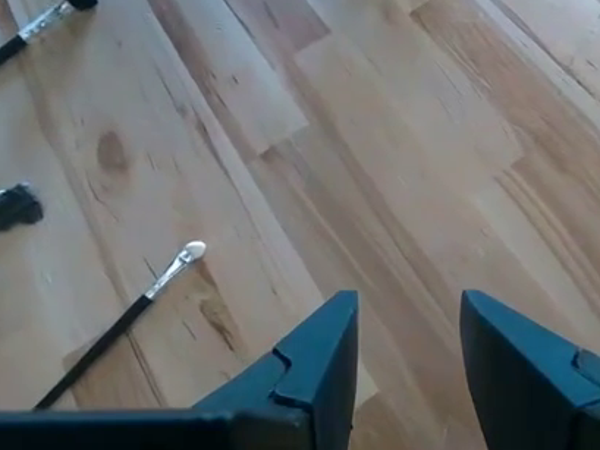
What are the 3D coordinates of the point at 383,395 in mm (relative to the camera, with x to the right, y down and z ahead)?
(37, 76, 208)

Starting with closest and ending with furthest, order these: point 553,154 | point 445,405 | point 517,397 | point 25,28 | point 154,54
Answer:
point 517,397 → point 445,405 → point 553,154 → point 154,54 → point 25,28

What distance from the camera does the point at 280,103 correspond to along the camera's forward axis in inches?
11.12

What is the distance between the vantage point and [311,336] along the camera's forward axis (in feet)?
0.263

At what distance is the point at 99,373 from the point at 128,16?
9.28 inches

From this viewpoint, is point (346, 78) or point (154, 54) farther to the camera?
point (154, 54)

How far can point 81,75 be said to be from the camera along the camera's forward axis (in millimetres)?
335

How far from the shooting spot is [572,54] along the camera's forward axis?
240mm

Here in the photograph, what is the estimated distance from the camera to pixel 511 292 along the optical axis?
20.7 centimetres

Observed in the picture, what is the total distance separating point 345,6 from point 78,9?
19.2cm

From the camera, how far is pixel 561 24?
24.9 centimetres

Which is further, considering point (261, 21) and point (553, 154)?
point (261, 21)

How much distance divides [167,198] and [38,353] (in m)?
0.102

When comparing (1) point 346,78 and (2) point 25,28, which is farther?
(2) point 25,28

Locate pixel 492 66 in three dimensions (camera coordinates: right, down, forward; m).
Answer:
(0.107, -0.088, 0.251)

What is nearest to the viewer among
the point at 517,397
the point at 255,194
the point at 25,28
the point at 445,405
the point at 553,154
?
the point at 517,397

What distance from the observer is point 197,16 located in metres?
0.328

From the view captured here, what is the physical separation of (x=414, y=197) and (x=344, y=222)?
1.50 inches

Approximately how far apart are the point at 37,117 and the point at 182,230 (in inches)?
5.54

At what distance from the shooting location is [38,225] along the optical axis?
298 mm

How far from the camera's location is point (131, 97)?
0.316 m

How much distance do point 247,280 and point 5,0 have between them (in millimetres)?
305

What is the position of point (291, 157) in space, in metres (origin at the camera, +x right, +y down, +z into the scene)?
(-0.004, -0.037, 0.266)
